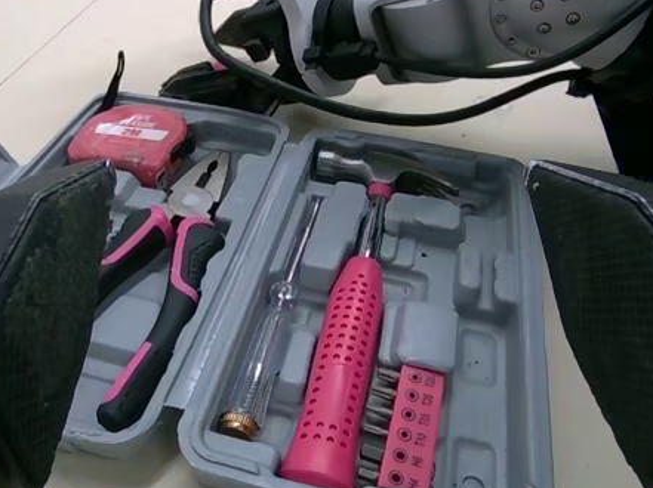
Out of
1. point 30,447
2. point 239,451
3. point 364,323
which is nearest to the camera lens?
point 30,447

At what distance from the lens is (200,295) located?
0.243 metres

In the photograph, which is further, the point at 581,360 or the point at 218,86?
the point at 218,86

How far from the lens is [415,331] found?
226 mm

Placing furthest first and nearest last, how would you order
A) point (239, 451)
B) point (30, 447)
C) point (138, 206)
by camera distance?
point (138, 206), point (239, 451), point (30, 447)

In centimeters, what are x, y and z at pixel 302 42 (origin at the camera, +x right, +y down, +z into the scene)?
(-1.3, -10.8, 30.5)

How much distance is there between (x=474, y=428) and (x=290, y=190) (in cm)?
14.0

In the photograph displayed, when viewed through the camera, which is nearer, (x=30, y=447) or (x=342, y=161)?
(x=30, y=447)

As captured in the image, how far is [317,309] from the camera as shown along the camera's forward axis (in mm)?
243

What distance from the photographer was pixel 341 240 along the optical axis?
0.267m

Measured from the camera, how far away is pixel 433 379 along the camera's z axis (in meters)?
0.211

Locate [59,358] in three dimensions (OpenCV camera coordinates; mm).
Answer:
(-34, 15, 72)

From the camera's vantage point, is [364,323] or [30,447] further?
[364,323]

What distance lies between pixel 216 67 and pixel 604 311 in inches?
12.37

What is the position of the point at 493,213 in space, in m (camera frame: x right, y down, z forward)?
(0.086, -0.016, 0.303)

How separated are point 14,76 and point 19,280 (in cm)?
42.4

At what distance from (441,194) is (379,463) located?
0.152 meters

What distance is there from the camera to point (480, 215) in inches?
11.87

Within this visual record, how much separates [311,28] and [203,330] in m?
0.172

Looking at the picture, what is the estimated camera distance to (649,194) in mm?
73

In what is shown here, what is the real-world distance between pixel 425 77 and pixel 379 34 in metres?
0.035

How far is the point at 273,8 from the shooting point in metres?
0.309

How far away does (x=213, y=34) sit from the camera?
1.062 feet
